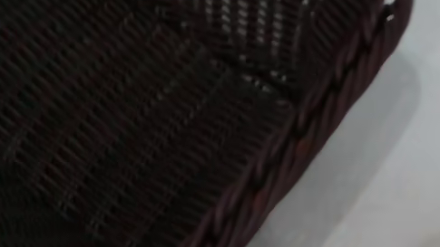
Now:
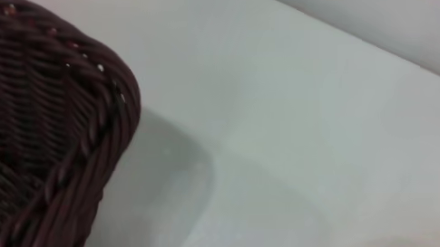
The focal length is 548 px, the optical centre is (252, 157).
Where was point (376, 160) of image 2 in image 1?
out of view
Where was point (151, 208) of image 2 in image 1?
[359, 116]
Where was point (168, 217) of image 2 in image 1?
[376, 126]
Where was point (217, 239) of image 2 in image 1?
[426, 150]
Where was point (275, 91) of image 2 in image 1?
out of view
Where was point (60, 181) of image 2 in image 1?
[345, 63]
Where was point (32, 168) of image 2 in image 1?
[252, 70]
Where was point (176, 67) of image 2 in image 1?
out of view
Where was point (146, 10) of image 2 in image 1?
out of view
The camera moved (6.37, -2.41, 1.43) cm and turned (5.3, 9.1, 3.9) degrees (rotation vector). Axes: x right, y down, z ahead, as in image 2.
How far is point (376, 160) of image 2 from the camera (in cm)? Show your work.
Same point in image 1: out of view, so can't triangulate
Depth ≈ 32.5 cm
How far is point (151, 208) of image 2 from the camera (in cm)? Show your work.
Same point in image 1: (359, 116)
Lens distortion: small
Without the rotation = (359, 116) rotated by (-5.3, -9.1, -3.9) degrees = (269, 163)
Parallax in x = 269 - 151 = 118 px
Pixels from centre = 269 - 252 = 17 px
Depth = (focal length × move right - pixels from centre × move ahead) / parallax = (548 × 6.37 - 17 × 1.43) / 118 = (3490.76 - 24.31) / 118 = 3466.45 / 118 = 29.4 cm
